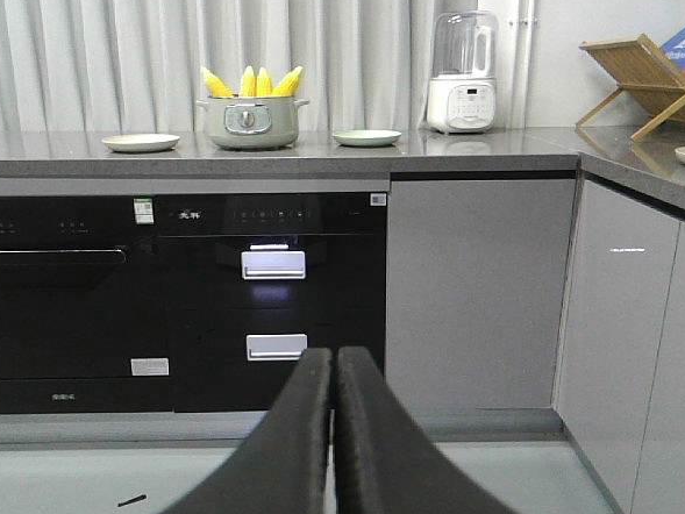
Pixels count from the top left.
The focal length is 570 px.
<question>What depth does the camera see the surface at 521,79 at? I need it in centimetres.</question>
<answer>about 190 cm</answer>
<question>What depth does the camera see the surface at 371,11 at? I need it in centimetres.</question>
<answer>about 186 cm</answer>
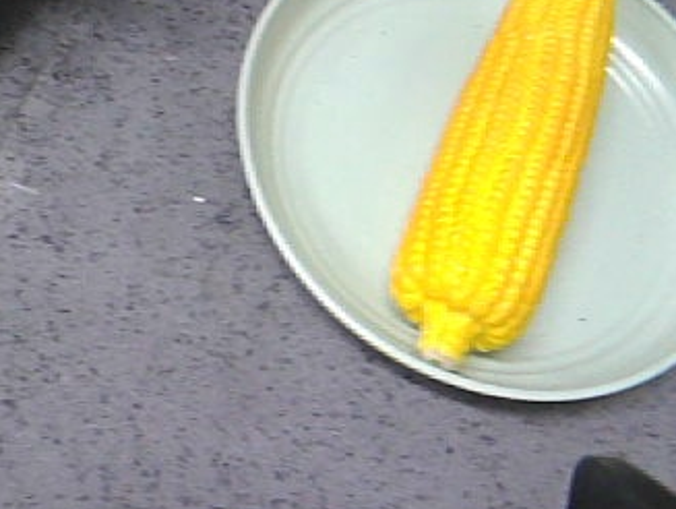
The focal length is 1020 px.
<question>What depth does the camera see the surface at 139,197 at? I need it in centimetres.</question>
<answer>about 37 cm</answer>
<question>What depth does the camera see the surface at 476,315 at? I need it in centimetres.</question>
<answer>about 33 cm</answer>
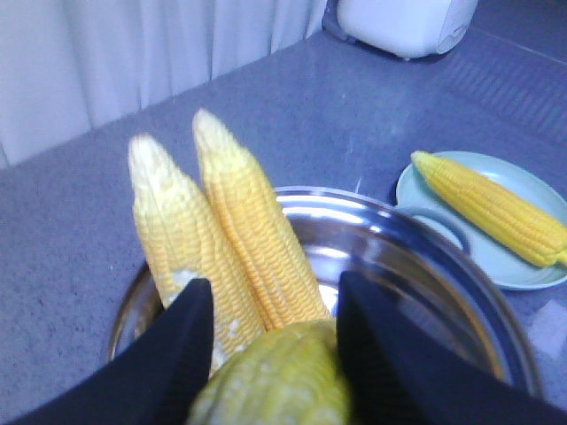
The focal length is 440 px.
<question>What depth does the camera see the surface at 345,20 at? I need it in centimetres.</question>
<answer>about 75 cm</answer>
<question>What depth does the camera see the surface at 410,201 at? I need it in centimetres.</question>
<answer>about 51 cm</answer>
